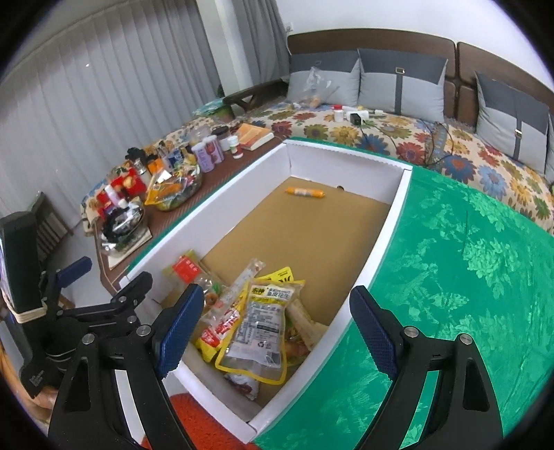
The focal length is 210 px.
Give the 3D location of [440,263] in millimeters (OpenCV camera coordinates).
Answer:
(308, 63, 304)

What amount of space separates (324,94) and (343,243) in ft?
3.871

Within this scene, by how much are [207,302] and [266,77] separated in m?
1.813

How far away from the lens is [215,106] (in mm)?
1454

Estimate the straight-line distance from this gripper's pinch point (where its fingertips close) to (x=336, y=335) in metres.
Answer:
0.112

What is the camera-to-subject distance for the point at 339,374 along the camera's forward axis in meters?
0.235

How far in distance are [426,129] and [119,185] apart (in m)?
1.671

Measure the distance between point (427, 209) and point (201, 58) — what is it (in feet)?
10.790

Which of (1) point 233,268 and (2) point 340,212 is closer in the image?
(1) point 233,268

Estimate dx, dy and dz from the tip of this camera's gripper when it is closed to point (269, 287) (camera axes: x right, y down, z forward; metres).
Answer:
(-0.009, 0.049, 0.178)

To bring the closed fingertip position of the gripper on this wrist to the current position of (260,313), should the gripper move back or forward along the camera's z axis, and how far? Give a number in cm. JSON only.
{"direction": "forward", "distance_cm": 14.2}

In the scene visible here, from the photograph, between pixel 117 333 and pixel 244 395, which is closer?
pixel 117 333

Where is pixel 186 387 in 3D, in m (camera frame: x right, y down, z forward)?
(-0.094, 0.169, 0.167)

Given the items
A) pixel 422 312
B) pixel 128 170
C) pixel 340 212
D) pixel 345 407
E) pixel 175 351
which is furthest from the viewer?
pixel 128 170

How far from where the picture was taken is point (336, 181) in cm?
49.2

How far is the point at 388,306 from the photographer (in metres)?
0.286

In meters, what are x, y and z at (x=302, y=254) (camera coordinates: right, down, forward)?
(0.052, 0.046, 0.395)

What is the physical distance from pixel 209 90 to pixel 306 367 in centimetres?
336.3

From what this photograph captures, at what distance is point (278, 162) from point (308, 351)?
16.99 inches

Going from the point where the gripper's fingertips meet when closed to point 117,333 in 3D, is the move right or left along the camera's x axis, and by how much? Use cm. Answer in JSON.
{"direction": "left", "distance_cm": 11.6}

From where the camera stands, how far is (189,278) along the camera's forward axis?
13.31 inches

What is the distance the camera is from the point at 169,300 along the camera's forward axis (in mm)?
380

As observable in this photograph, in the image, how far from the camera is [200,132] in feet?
2.900

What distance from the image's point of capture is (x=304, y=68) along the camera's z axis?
1189mm

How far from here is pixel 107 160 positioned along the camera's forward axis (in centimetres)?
206.0

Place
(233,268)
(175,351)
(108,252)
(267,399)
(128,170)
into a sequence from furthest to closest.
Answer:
(128,170) → (108,252) → (233,268) → (267,399) → (175,351)

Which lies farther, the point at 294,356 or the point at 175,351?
the point at 294,356
